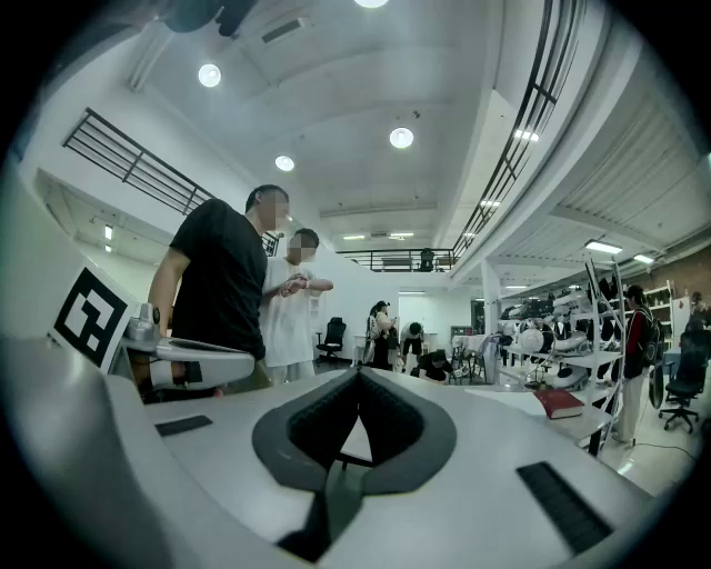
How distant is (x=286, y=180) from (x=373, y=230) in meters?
4.992

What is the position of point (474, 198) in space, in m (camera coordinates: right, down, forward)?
(3.735, -2.848, 4.429)

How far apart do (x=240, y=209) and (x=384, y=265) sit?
5166mm

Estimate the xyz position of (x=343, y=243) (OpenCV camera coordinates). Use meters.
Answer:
(-0.900, -2.464, 9.535)

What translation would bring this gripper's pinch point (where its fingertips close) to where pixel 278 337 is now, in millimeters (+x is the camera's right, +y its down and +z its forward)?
(-486, 258, 834)

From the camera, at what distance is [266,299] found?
95.8cm

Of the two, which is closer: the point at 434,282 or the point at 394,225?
the point at 434,282

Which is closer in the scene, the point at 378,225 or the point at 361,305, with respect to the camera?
the point at 361,305

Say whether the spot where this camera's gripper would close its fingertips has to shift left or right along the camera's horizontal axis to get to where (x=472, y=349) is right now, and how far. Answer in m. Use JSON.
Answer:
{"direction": "right", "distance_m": 1.505}

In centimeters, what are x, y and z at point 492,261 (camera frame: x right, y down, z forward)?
(263.8, -48.8, 279.3)

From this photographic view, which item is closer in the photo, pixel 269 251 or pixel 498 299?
pixel 498 299

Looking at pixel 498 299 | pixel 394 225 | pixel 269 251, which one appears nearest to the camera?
pixel 498 299

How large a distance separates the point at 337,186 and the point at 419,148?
3.170m

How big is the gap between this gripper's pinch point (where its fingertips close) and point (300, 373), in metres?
1.103

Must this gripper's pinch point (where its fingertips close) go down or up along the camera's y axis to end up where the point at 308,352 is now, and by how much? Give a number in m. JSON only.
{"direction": "down", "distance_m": 0.403}

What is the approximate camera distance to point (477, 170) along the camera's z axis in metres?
3.461

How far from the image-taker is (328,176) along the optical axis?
523.0 cm

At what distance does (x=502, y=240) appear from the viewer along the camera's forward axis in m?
2.134

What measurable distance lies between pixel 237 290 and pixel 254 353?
247 mm

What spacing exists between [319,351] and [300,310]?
10.866 feet

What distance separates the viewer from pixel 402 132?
2.794 metres

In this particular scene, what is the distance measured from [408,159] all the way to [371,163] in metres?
1.171

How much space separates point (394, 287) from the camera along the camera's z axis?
4.237m

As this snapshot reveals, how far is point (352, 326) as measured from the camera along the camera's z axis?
412.2cm

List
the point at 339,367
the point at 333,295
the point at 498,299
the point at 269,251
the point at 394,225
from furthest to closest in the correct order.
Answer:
the point at 394,225 → the point at 269,251 → the point at 333,295 → the point at 339,367 → the point at 498,299

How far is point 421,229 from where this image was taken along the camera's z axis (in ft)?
27.279

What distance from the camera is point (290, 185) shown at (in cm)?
544.8
